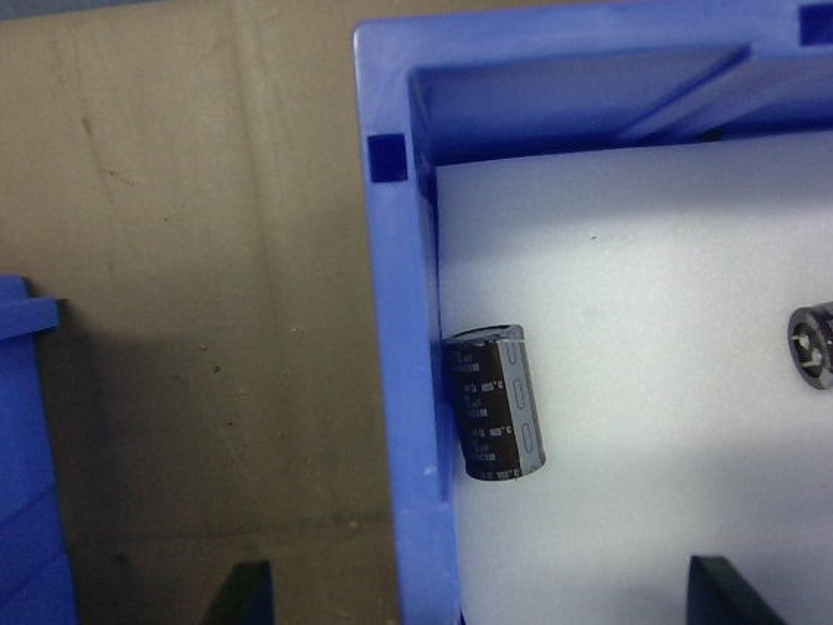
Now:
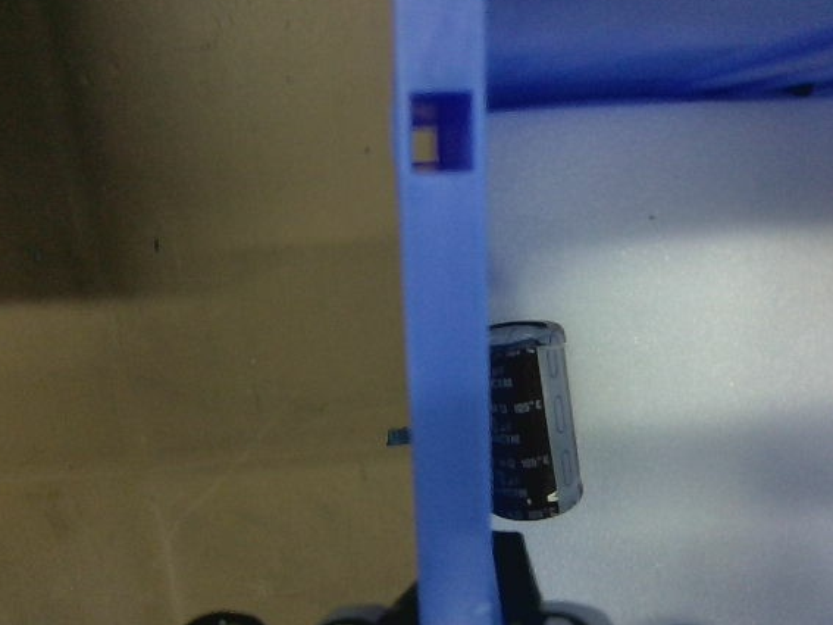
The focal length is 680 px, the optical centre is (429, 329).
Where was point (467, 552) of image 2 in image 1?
moved
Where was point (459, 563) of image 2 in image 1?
moved
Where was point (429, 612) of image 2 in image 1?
on the gripper
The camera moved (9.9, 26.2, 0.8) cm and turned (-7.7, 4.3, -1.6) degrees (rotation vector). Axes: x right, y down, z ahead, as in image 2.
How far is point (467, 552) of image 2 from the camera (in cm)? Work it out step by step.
Match in image 1: it moved, so can't triangulate
Estimated depth ≈ 10.8 cm
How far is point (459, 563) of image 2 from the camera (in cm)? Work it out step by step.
Match in image 1: it moved, so can't triangulate
Estimated depth ≈ 10.8 cm
